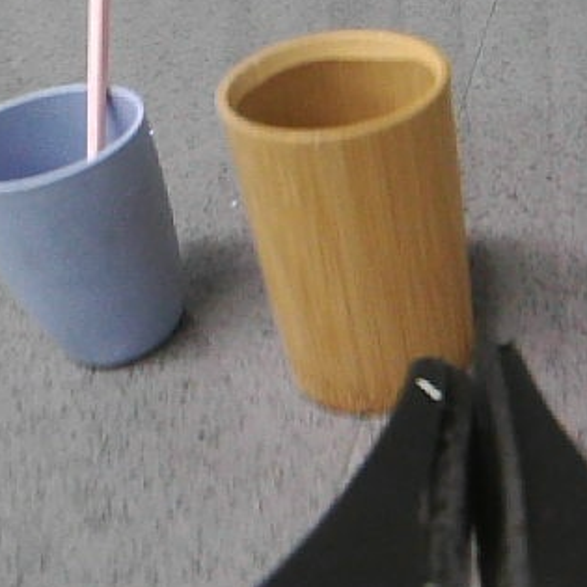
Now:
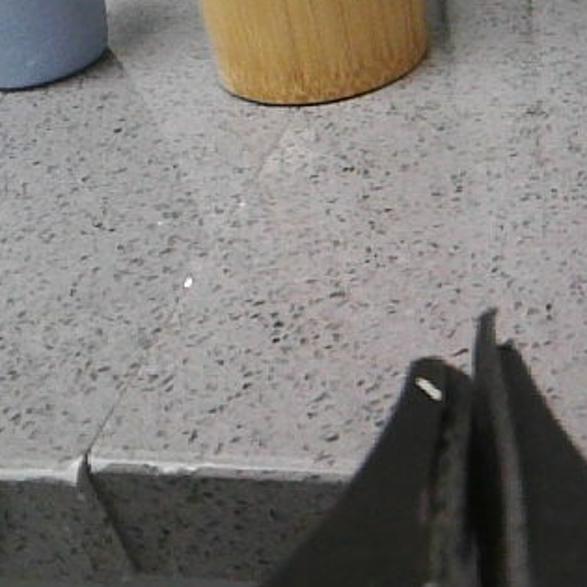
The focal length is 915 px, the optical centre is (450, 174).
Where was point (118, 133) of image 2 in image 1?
[202, 439]
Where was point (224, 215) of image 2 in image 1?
hidden
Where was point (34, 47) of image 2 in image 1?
[122, 339]
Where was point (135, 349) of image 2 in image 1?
out of view
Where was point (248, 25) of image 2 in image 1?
[321, 354]
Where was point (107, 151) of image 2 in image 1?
[194, 465]
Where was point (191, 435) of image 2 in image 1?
out of view
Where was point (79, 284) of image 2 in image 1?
out of view
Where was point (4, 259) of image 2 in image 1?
out of view
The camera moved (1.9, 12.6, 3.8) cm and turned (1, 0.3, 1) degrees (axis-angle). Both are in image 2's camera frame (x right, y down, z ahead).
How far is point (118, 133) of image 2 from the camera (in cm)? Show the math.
Match in image 1: (202, 439)
Lens distortion: small
With the camera's turn undone = (202, 439) rotated by (-1, -0.3, -1) degrees = (200, 461)
Disparity in y = 461 - 133 = 328 px
Pixels from centre = 461 - 174 = 287 px
Depth = (focal length * move down - pixels from centre * move ahead) / disparity = (915 * 12.6 - 287 * 3.8) / 328 = (11529 - 1090.6) / 328 = 10438.4 / 328 = 31.8 cm
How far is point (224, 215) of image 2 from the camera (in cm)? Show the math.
Match in image 1: hidden, so can't triangulate
Depth ≈ 26.8 cm
